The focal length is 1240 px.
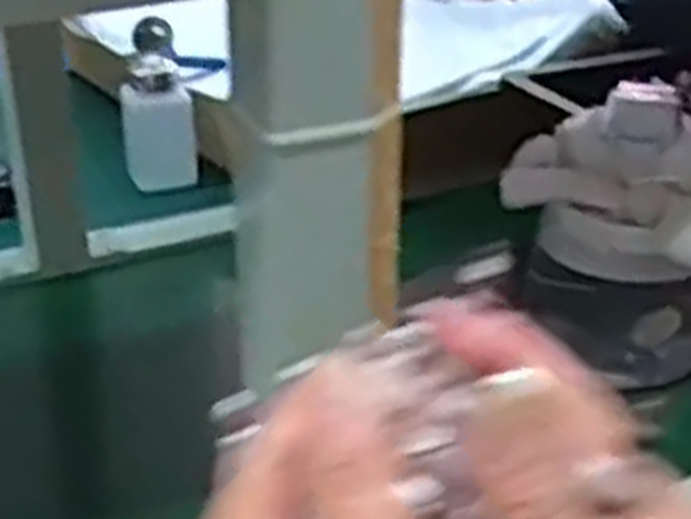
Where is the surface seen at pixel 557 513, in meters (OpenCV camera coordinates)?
(0.049, 0.058, 0.286)

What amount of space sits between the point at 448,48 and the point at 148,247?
0.383 meters

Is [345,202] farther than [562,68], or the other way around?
[562,68]

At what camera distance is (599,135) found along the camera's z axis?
76.5 centimetres

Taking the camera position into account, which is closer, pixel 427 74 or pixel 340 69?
pixel 340 69

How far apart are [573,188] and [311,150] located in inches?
12.72

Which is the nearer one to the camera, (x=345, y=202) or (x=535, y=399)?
(x=535, y=399)

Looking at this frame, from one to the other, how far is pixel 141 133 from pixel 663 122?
1.517 ft

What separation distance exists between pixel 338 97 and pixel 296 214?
1.98 inches

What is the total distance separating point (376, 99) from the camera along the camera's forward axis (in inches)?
18.15

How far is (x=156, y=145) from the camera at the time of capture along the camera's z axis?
1031 mm

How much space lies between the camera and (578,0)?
3.760 ft

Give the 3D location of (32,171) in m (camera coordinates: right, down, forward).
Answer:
(-0.232, -0.065, 0.911)

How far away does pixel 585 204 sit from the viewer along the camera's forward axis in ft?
2.421

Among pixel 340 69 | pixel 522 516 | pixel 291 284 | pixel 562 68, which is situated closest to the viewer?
pixel 522 516

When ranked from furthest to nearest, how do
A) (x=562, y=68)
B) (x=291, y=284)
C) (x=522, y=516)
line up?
1. (x=562, y=68)
2. (x=291, y=284)
3. (x=522, y=516)

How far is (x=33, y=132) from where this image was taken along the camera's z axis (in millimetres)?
922

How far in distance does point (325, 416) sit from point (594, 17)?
90.3 cm

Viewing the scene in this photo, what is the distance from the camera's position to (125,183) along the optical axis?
3.394 feet

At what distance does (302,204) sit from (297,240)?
18mm

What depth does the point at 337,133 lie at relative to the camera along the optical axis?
455 mm

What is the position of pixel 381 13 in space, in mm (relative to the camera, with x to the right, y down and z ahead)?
(13, -87, 447)

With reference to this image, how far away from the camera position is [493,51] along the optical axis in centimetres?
114.1
